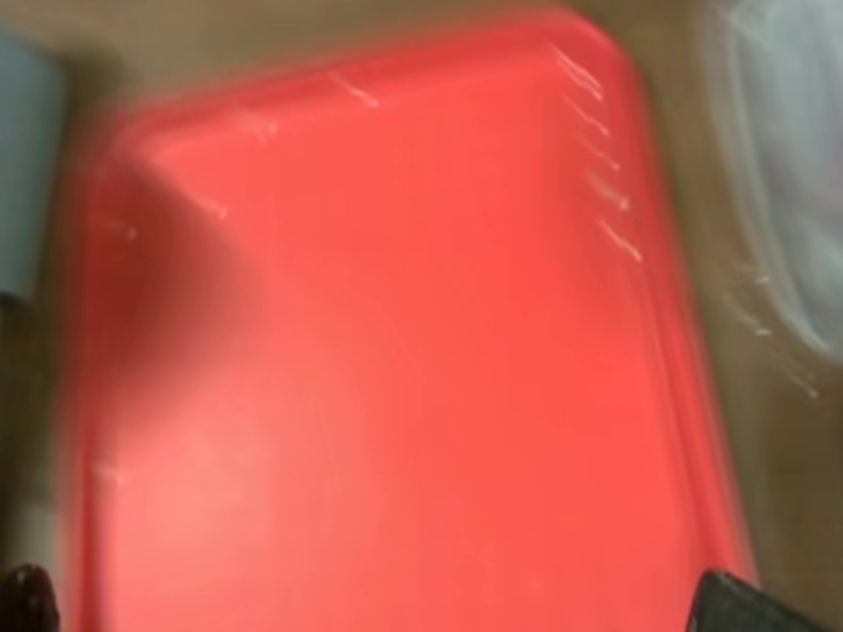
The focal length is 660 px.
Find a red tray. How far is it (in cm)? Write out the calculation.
Location: (403, 513)
Edges: (72, 367), (703, 367)
Size in the image = 703 - 72 = 631 px
Physical size: about 31.8 cm
Depth = focal length * physical size / size in the image = 660 * 31.8 / 631 = 33.3 cm
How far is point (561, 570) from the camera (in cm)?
28.2
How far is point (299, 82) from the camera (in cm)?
36.1
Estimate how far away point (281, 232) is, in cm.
35.4
